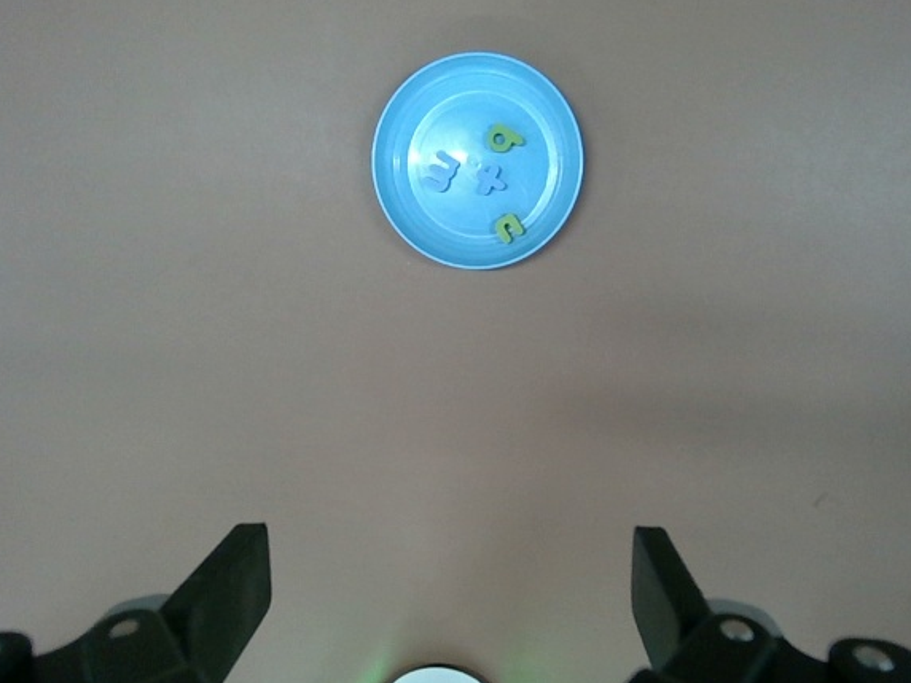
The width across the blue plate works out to 20 cm.
